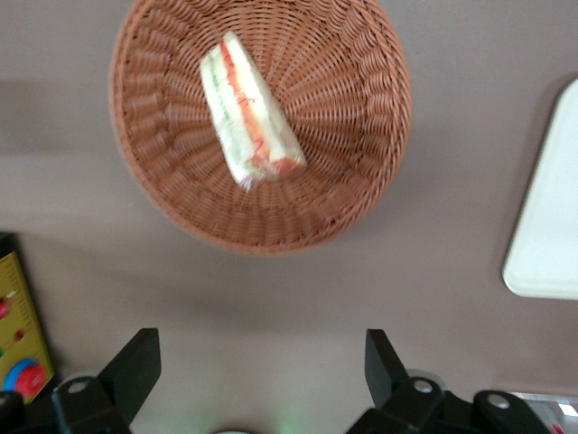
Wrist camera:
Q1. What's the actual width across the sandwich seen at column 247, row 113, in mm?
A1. Around 59 millimeters

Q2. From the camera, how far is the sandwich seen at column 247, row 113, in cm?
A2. Around 29.5 centimeters

